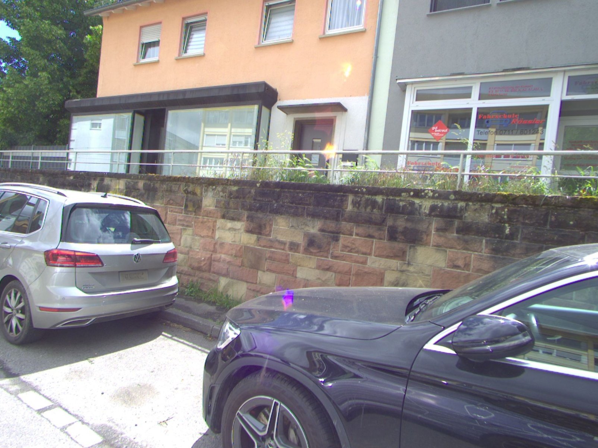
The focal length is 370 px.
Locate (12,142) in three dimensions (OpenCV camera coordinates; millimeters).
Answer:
(-12052, -3306, 15419)

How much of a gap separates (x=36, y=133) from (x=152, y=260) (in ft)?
45.7

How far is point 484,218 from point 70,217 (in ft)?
14.1

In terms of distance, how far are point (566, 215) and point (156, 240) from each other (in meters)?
4.30

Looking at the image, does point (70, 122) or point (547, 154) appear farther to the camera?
point (70, 122)

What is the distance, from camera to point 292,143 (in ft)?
17.9

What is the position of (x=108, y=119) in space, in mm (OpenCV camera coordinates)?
(-6515, -3447, 12629)

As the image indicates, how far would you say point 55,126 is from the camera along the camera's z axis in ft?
51.3

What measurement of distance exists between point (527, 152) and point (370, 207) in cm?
170

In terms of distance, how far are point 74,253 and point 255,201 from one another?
95.9 inches

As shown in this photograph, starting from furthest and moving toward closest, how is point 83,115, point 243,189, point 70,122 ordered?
1. point 70,122
2. point 83,115
3. point 243,189

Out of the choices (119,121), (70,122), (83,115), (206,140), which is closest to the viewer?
(206,140)

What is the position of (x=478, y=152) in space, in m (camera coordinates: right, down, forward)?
(1.95, -0.74, 4.06)

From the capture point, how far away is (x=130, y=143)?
11844 mm

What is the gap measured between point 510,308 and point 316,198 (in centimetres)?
265

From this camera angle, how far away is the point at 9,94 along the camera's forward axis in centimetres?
1381

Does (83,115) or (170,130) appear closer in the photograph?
(170,130)

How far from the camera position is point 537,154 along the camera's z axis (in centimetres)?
378

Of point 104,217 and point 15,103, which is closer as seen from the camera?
point 104,217

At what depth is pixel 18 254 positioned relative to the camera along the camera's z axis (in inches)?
142

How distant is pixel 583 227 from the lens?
3434mm

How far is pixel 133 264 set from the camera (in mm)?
3966

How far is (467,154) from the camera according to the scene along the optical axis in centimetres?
409
